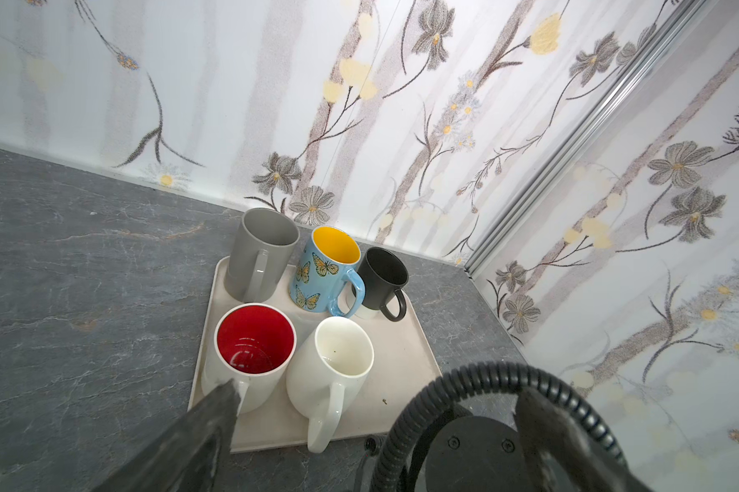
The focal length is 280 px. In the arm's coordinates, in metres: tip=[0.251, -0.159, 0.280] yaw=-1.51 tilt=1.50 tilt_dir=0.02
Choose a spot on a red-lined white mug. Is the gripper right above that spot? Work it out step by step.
Red-lined white mug: at (253, 351)
Going straight down, the gripper lands: below the image
Gap right in the image ~ -0.029 m
Gap up in the image ~ 0.174 m
Image right, in the arm's axes = (cos(yaw), sin(yaw)) = (cos(-1.51), sin(-1.51)) = (0.061, -0.998)
Image up, in the arm's axes = (-sin(yaw), cos(yaw)) = (0.998, 0.061)
Move = gap right * image right + gap up * image up = -0.029 * (0.061, -0.998) + 0.174 * (0.998, 0.061) = (0.172, 0.040) m
Goal = tip + move = (0.251, -0.159) + (0.172, 0.040) = (0.423, -0.119) m
Length of the move = sqrt(0.172**2 + 0.040**2) = 0.177 m
Lined up (within 0.02 m)? 0.177 >= 0.02, so no
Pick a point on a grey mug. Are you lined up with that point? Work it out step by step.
Grey mug: at (261, 252)
Going straight down, the gripper lands: below the image
Gap right in the image ~ -0.071 m
Gap up in the image ~ 0.248 m
Image right, in the arm's axes = (cos(yaw), sin(yaw)) = (cos(-1.51), sin(-1.51)) = (0.061, -0.998)
Image up, in the arm's axes = (-sin(yaw), cos(yaw)) = (0.998, 0.061)
Move = gap right * image right + gap up * image up = -0.071 * (0.061, -0.998) + 0.248 * (0.998, 0.061) = (0.243, 0.086) m
Goal = tip + move = (0.251, -0.159) + (0.243, 0.086) = (0.494, -0.073) m
Length of the move = sqrt(0.243**2 + 0.086**2) = 0.258 m
Lined up (within 0.02 m)? 0.258 >= 0.02, so no
